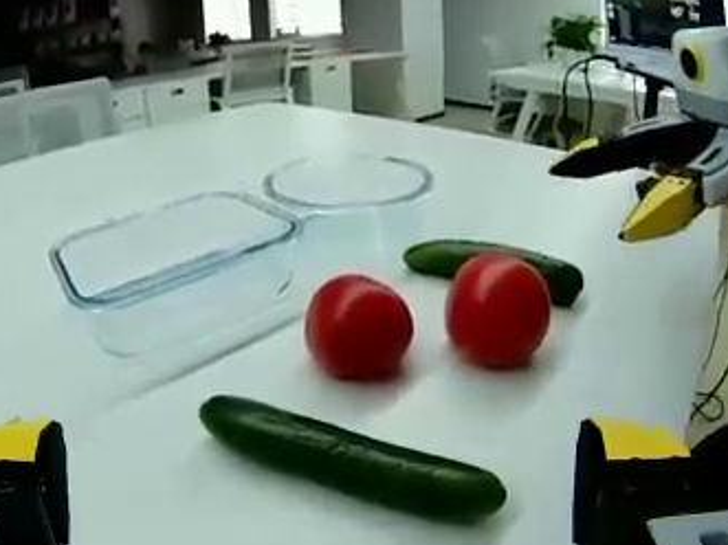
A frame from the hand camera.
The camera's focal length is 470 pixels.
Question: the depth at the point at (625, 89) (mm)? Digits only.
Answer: 1686

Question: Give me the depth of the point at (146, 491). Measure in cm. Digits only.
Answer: 21.1

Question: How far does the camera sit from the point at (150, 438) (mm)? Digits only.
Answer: 245

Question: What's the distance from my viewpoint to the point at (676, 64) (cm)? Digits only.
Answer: 26.9

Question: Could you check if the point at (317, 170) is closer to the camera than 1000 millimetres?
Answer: yes

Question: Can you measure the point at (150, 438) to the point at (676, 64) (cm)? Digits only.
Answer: 44.5

